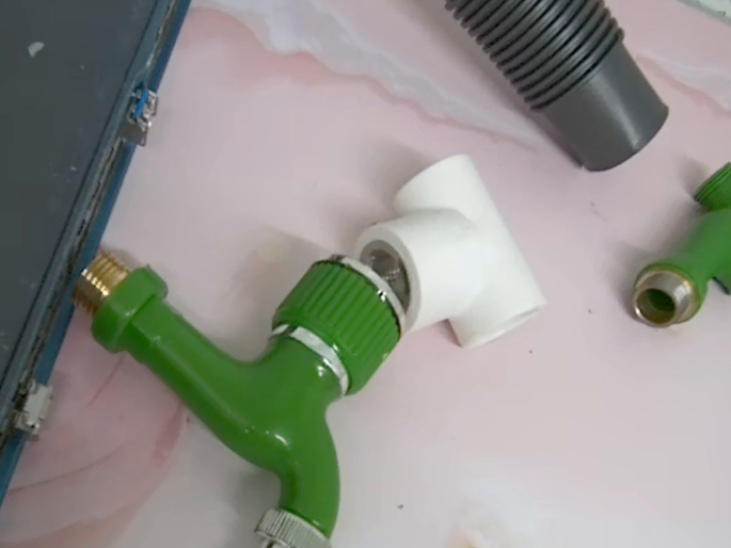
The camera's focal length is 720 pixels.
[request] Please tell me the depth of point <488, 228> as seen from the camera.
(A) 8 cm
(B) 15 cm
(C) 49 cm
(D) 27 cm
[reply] D
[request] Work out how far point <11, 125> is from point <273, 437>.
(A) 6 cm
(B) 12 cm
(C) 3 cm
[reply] B
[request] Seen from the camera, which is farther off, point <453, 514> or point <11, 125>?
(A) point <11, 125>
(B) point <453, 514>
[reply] B
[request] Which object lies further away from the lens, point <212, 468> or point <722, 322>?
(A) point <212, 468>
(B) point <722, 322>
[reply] B
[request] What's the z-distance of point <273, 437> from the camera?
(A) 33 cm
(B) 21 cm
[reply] B
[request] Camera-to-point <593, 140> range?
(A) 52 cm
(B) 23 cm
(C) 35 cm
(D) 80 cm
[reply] C
